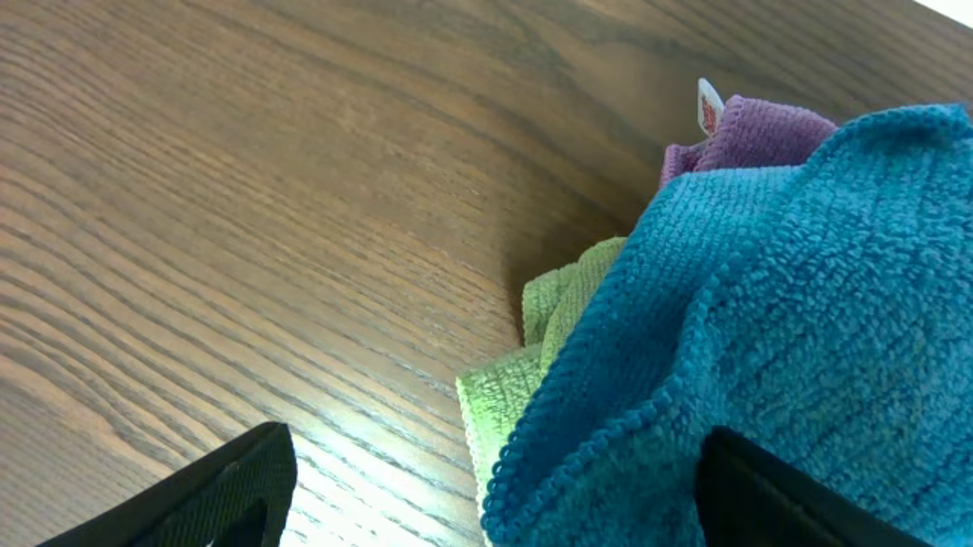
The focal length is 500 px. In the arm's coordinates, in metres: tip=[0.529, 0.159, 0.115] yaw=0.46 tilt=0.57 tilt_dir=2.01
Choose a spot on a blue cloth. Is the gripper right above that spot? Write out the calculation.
Blue cloth: at (791, 304)
Spot straight below the gripper: (484, 406)
Gap right in the picture ≈ 0.059 m
Gap up in the picture ≈ 0.027 m
Picture right, in the arm's axes = (cos(yaw), sin(yaw)) = (cos(0.46), sin(0.46)) = (0.896, 0.444)
Picture up, in the arm's axes = (-sin(yaw), cos(yaw)) = (-0.444, 0.896)
Move = gap right * picture right + gap up * picture up = 0.059 * (0.896, 0.444) + 0.027 * (-0.444, 0.896) = (0.041, 0.050) m
Target = tip + move = (0.529, 0.159) + (0.041, 0.050) = (0.570, 0.209) m
Length of the move = sqrt(0.041^2 + 0.050^2) = 0.065 m
Lined up (within 0.02 m)? 0.065 >= 0.02, so no
